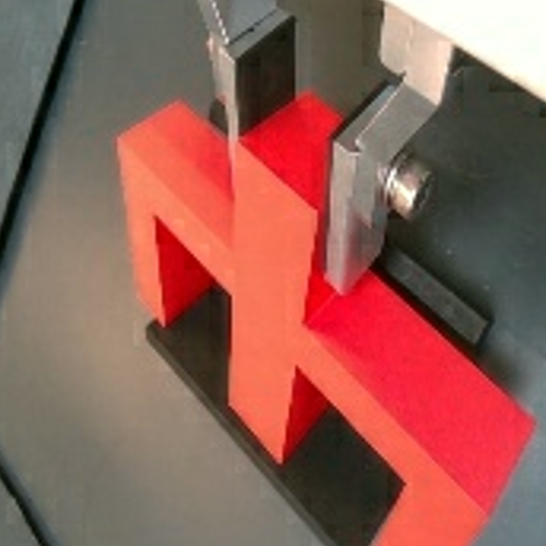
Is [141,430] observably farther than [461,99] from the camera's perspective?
Yes

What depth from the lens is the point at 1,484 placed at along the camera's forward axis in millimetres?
317

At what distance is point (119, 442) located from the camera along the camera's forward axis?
0.280m

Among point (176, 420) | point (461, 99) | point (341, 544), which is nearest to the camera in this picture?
point (341, 544)

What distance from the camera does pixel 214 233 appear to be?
16.5cm

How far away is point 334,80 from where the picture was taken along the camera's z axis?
0.229 metres

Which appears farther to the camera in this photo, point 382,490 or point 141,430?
point 141,430

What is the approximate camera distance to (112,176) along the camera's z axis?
288 millimetres

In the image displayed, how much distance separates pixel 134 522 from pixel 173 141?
17.1cm

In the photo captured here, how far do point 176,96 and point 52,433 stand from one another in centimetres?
17.4

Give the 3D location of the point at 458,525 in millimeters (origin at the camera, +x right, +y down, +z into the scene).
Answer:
(50, 51, 129)

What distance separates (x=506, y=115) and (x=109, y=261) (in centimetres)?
21.1

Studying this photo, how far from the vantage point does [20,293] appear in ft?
1.057

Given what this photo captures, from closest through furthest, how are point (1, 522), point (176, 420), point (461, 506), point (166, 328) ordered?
point (461, 506) < point (166, 328) < point (176, 420) < point (1, 522)

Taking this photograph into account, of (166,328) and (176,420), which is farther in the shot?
(176,420)

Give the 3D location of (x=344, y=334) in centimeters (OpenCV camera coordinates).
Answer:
(2.1, 1.4, 14.7)

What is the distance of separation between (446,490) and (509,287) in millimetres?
89

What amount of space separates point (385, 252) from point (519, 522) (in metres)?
0.099

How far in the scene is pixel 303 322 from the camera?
147mm

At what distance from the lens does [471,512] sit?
12.4 centimetres

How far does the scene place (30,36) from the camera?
0.296 metres

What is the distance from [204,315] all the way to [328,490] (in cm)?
8.4

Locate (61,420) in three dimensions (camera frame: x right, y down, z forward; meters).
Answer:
(-0.131, 0.069, 0.302)
